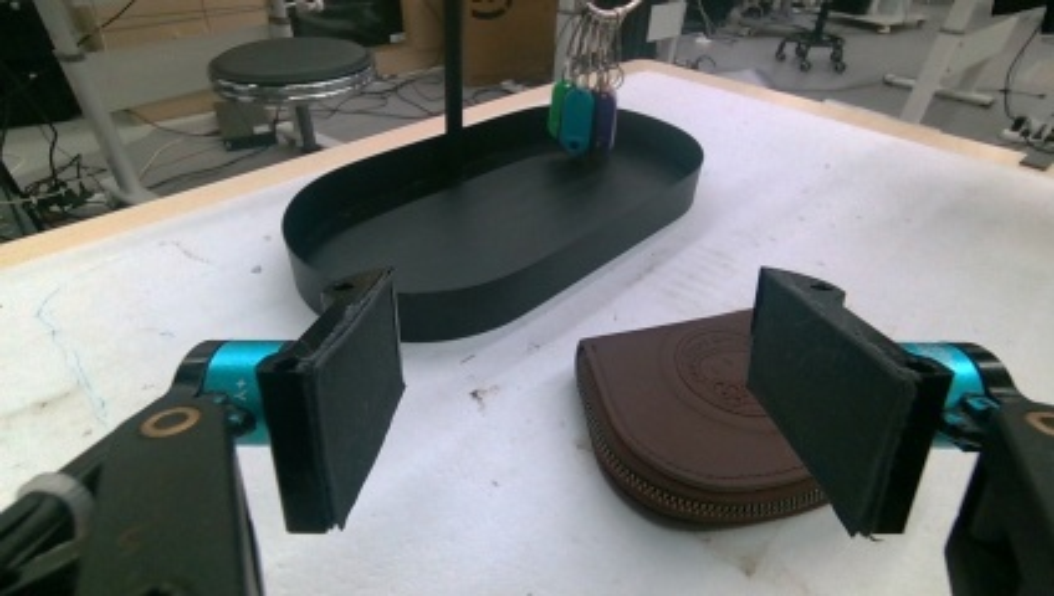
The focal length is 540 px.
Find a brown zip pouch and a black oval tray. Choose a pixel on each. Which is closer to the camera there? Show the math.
Brown zip pouch: pixel (692, 453), depth ≈ 18.0 cm
Black oval tray: pixel (493, 217), depth ≈ 35.2 cm
Compare the depths: 18.0 < 35.2
Answer: brown zip pouch
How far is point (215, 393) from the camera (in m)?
0.077
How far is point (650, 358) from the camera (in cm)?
21.6
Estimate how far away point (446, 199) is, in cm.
36.8
